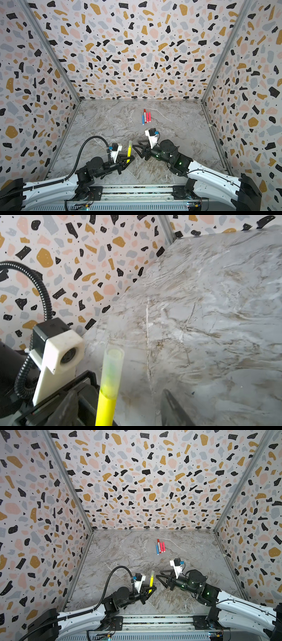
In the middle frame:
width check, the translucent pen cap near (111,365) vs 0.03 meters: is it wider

Nope.

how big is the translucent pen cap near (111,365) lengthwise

Approximately 0.039 meters.

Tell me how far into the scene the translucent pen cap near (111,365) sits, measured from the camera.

Approximately 0.121 meters.

